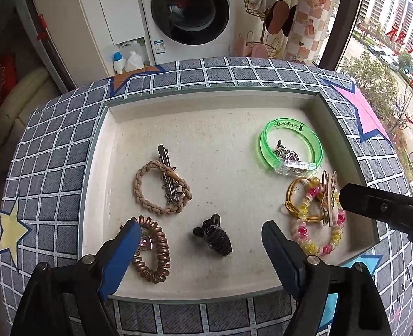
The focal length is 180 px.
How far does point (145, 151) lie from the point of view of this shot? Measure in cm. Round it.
Around 20 centimetres.
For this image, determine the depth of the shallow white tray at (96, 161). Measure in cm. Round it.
Around 17 centimetres.
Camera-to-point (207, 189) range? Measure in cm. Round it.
Around 17 centimetres.
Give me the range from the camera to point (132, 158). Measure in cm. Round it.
Around 19 centimetres.
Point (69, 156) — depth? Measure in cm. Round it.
Around 20 centimetres.
